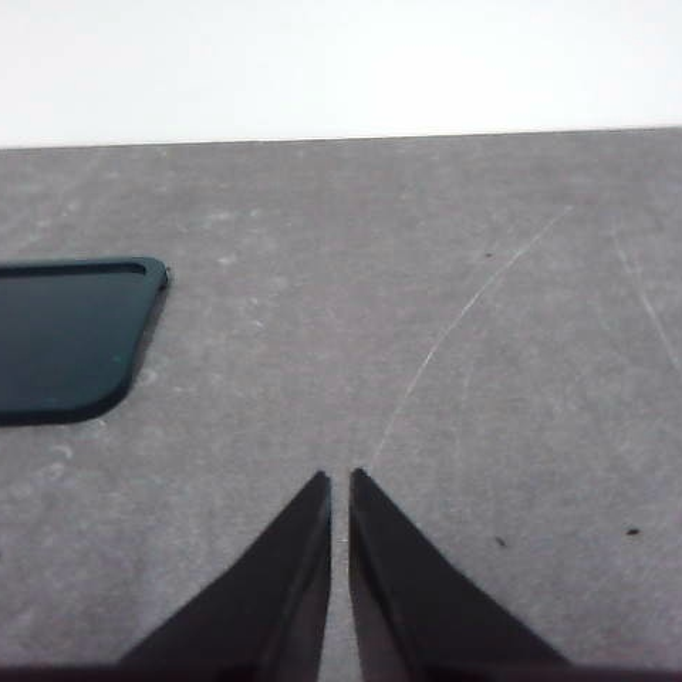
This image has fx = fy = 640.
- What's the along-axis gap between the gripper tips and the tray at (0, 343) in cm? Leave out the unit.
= 23.6
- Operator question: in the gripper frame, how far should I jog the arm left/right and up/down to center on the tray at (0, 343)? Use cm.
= left: 19.1; down: 6.2
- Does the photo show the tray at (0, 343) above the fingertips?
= yes
